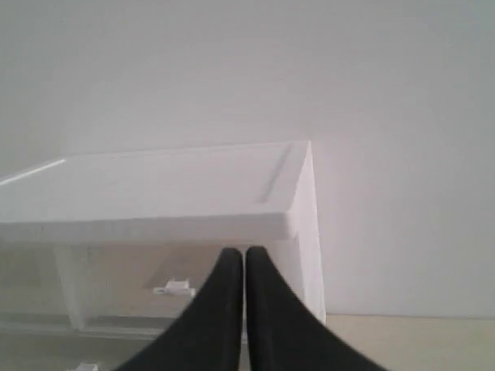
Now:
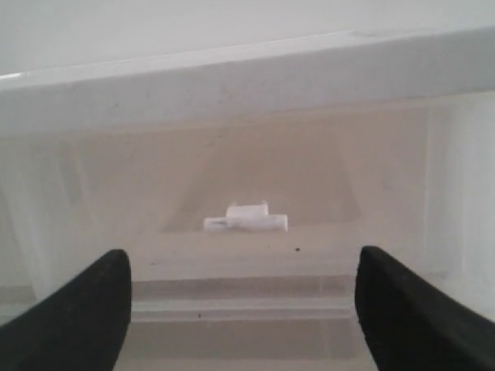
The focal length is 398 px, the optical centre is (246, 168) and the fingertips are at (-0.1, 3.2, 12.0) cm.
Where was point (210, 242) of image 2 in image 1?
[158, 298]
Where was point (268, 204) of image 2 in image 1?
[188, 281]
